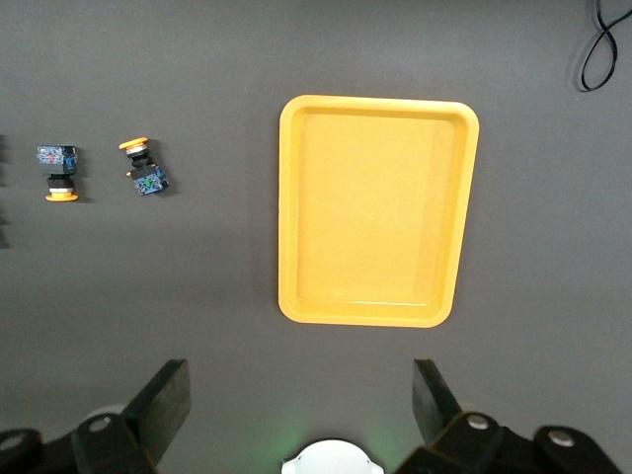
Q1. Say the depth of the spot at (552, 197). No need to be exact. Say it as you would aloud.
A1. twenty-two inches

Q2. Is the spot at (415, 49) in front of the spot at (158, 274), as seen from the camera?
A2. yes

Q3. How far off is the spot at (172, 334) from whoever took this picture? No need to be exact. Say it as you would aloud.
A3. twenty-five inches

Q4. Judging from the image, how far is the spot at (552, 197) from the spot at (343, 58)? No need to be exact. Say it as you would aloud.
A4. fourteen inches

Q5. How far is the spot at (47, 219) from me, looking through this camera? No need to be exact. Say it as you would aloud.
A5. twenty-three inches

